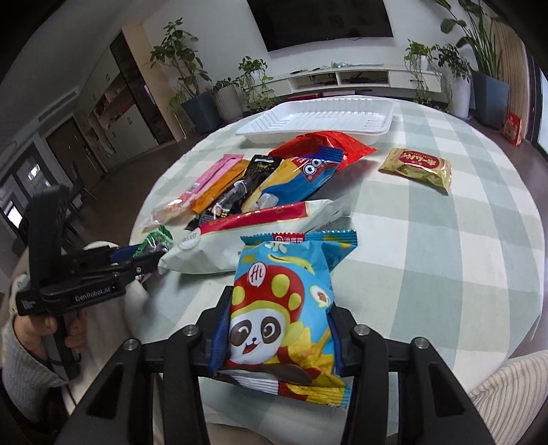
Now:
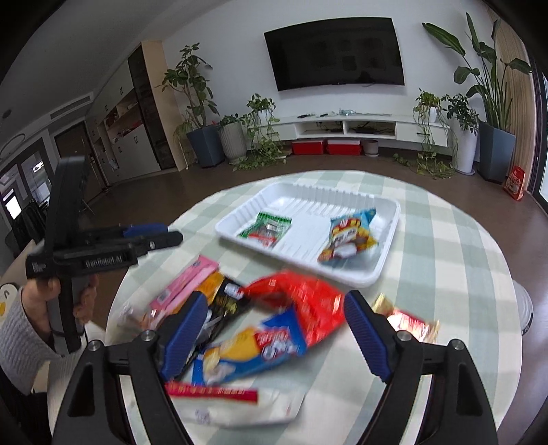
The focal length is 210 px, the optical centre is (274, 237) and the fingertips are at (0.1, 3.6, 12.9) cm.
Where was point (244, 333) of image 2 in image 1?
[283, 164]
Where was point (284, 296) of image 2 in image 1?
[313, 141]
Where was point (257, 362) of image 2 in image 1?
[300, 179]
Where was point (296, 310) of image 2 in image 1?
[326, 145]
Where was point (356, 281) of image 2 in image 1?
[368, 133]
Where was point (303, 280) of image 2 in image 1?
[326, 132]
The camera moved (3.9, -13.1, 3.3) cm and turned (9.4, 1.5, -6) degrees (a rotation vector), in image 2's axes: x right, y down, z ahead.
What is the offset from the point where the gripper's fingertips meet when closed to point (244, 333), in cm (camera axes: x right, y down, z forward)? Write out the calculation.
Same point in image 1: (283, 164)
Lens distortion: too large to triangulate
Depth ≈ 18.6 cm
Right of the camera ≈ -2.9 cm
Down from the camera ≈ 9.2 cm
From the fingertips = (right, down, depth) - fingertips = (-2.9, 9.2, 18.6) - (0.1, 3.6, 12.9) = (-3.0, 5.6, 5.7) cm
Would closing now pinch that exact spot? no
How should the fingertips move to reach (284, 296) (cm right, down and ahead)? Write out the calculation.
Same point in image 1: (313, 141)
Lens distortion: too large to triangulate
Depth ≈ 21.2 cm
Right of the camera = (x - centre x) * depth / focal length = (284 - 274) * 21.2 / 210 = 1.0 cm
Down from the camera = (y - centre y) * depth / focal length = (296 - 237) * 21.2 / 210 = 6.0 cm
From the fingertips = (right, down, depth) - fingertips = (1.0, 6.0, 21.2) - (0.1, 3.6, 12.9) = (0.9, 2.4, 8.3) cm
Would closing now pinch that exact spot? no
